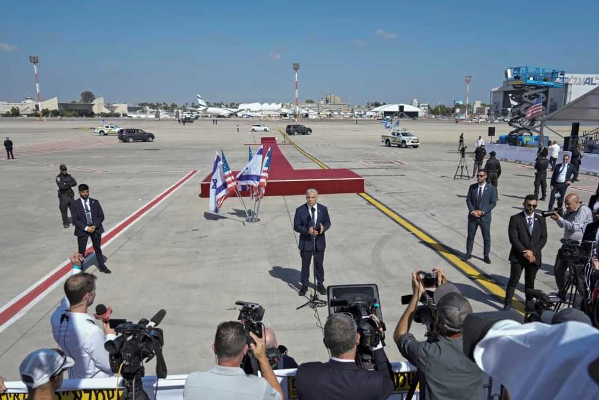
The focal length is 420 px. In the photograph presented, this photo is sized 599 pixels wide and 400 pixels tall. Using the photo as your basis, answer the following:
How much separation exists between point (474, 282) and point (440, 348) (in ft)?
17.9

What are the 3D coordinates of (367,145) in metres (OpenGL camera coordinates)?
(6.26, 5.02, -39.28)

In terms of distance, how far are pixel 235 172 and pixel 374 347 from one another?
16.2m

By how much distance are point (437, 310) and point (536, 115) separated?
28.7 m

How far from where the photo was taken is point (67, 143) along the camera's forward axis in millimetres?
42844

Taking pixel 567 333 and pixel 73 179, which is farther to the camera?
pixel 73 179

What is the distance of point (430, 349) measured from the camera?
2.92m

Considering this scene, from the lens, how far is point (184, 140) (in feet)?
149

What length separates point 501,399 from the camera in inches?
116

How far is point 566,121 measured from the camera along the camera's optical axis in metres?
17.3

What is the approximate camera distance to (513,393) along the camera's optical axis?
122 centimetres

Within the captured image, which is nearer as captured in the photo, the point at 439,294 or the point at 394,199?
the point at 439,294

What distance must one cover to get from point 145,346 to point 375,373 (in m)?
1.53

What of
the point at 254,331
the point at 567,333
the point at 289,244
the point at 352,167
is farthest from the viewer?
the point at 352,167

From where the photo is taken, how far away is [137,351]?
280 cm

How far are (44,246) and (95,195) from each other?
6.17 m

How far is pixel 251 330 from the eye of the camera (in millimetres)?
3291

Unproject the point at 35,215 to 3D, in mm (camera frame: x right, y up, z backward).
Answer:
(-8316, -479, -13359)

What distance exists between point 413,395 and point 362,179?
13.2 meters

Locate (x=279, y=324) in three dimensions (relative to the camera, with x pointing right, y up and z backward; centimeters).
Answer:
(-29, -184, -629)

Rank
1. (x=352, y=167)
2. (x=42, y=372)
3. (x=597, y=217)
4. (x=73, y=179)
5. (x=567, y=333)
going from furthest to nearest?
1. (x=352, y=167)
2. (x=73, y=179)
3. (x=597, y=217)
4. (x=42, y=372)
5. (x=567, y=333)

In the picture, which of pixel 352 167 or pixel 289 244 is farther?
pixel 352 167

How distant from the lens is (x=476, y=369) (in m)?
2.88
